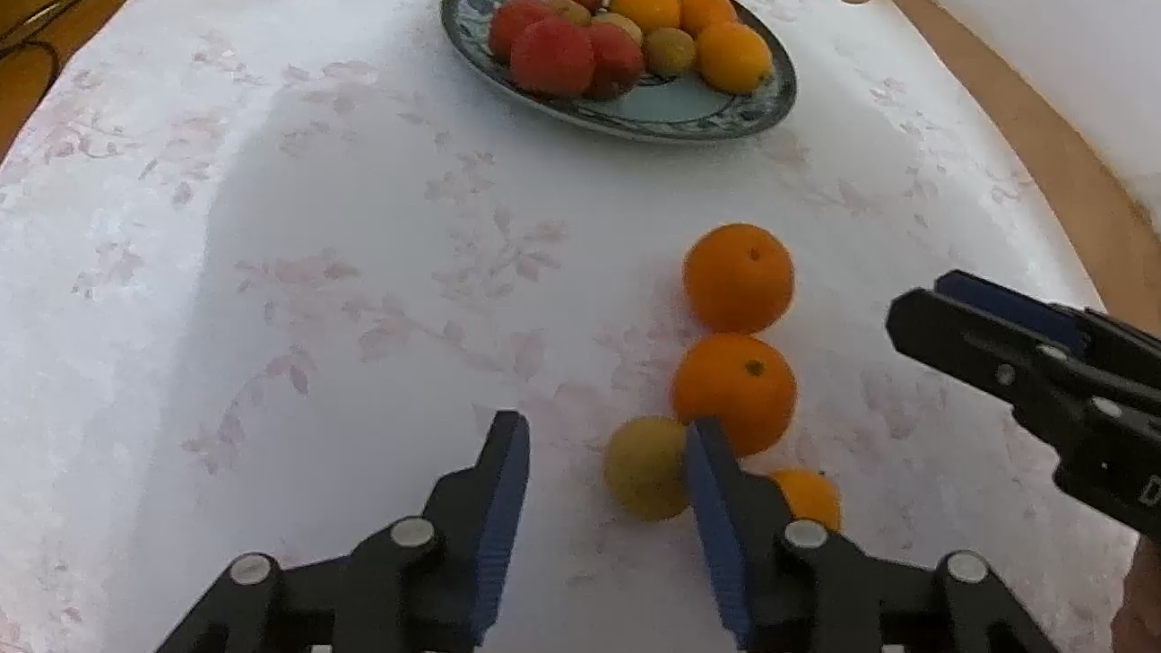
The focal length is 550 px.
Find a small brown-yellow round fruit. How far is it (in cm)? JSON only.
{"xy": [647, 449], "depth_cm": 13.0}
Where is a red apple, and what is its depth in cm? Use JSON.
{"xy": [552, 61], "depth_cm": 18.3}
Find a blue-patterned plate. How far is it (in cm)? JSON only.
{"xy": [681, 109], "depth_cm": 23.4}
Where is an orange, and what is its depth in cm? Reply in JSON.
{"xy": [737, 380], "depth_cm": 13.8}
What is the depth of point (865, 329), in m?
0.196
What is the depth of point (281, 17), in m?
0.224
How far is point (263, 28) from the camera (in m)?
0.216
